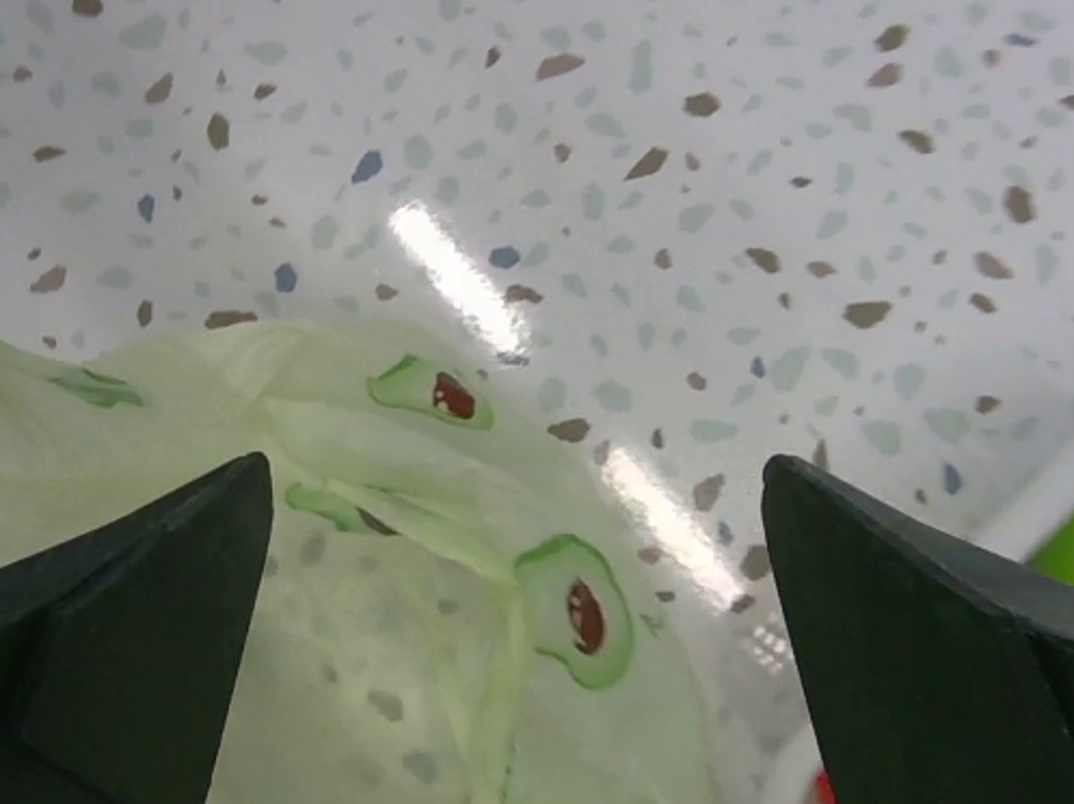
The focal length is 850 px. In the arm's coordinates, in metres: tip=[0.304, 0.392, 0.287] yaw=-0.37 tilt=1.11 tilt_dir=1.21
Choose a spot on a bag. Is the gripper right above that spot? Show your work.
Bag: pixel (465, 705)
Going straight down, the gripper lands at: (533, 539)
Offset right in the picture ~ -0.032 m
Offset up in the picture ~ -0.077 m
Picture right, in the arm's axes = (cos(yaw), sin(yaw)) = (cos(-0.37), sin(-0.37)) = (0.932, -0.362)
Picture up, in the arm's axes = (-sin(yaw), cos(yaw)) = (0.362, 0.932)
Move = offset right * picture right + offset up * picture up = -0.032 * (0.932, -0.362) + (-0.077) * (0.362, 0.932) = (-0.058, -0.060) m
Target = tip + move = (0.304, 0.392) + (-0.058, -0.060) = (0.246, 0.332) m
Length of the move = sqrt((-0.058)**2 + (-0.060)**2) = 0.083 m
Lined up (within 0.02 m)? 0.083 >= 0.02, so no
